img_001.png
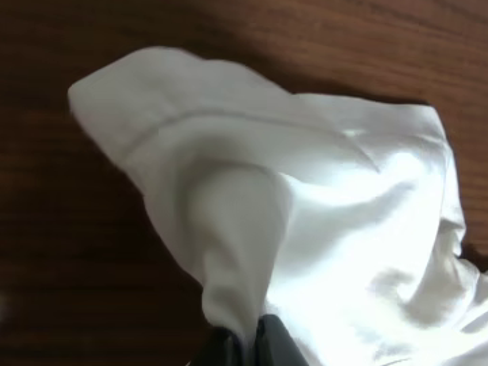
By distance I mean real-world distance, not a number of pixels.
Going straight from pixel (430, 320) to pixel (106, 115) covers 14.9 cm.
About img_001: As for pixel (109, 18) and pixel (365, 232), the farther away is pixel (365, 232).
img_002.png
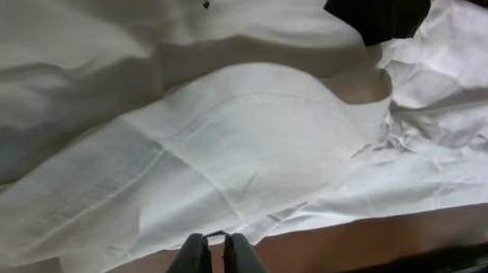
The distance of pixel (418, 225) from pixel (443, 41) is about 28.9 cm.
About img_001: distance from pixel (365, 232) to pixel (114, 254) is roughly 9.0 cm
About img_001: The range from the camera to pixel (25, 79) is 13.3 cm.
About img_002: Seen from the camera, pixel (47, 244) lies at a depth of 12.1 cm.
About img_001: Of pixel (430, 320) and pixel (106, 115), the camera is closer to pixel (106, 115).
